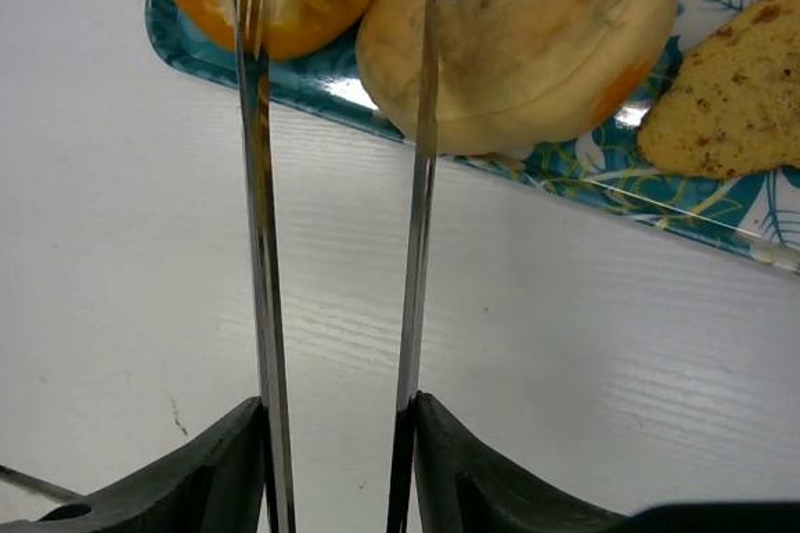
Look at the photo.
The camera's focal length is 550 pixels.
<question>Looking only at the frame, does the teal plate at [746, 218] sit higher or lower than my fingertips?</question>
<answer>Higher.</answer>
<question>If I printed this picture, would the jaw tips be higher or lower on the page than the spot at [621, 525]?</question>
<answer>Higher.</answer>
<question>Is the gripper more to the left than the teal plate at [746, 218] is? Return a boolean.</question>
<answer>True</answer>
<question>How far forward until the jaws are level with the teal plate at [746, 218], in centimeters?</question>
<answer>Approx. 7.9cm.</answer>
